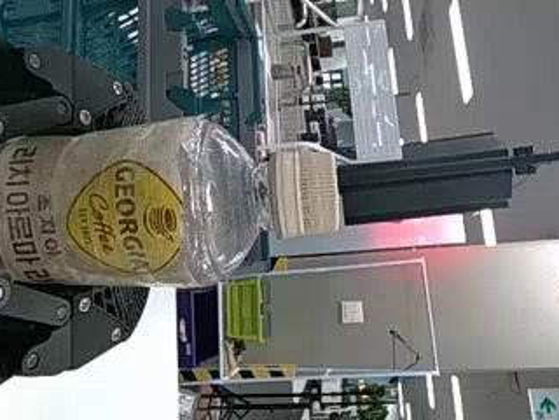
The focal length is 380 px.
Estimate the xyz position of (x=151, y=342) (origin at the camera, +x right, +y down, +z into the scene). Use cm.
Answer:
(-24.5, 25.2, 72.9)

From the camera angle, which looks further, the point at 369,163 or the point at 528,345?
the point at 528,345

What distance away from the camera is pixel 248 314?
206.9 centimetres

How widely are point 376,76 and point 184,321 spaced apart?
149.4cm

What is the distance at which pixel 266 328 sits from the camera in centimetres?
213.1

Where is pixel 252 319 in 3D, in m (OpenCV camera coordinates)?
(-0.146, 0.591, 2.058)

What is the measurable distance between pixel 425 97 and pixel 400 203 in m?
5.20

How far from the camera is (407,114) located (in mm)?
6326

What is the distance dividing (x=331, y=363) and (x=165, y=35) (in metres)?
2.20

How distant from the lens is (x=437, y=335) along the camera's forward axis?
216.6cm

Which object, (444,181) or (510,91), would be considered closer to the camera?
(444,181)

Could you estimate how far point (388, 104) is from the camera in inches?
66.36

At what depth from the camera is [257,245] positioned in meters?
0.63

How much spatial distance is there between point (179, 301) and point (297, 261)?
811mm

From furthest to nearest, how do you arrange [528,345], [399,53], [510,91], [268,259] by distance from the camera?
[399,53] > [510,91] > [528,345] > [268,259]

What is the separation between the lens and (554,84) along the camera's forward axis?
9.125 feet

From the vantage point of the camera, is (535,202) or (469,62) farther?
(469,62)

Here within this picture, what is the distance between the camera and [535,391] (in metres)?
2.90

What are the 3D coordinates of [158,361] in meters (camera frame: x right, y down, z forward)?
(-0.238, 0.296, 0.746)

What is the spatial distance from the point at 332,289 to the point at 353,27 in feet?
4.78

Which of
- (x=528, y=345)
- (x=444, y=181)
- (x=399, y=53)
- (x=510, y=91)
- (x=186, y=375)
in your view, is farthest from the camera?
(x=399, y=53)

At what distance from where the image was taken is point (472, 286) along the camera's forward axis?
85.53 inches

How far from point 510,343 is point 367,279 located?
0.85 m
